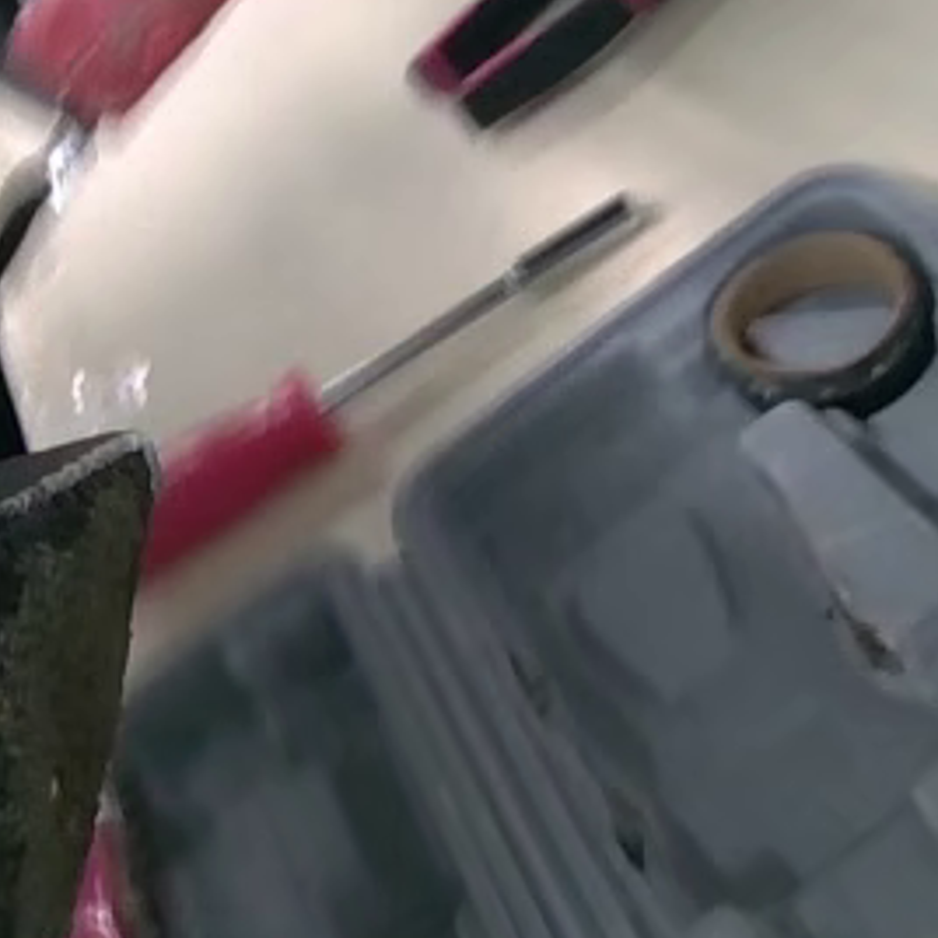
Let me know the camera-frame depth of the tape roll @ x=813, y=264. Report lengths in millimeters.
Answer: Approximately 267 mm.
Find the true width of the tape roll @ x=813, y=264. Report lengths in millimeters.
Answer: About 42 mm across.
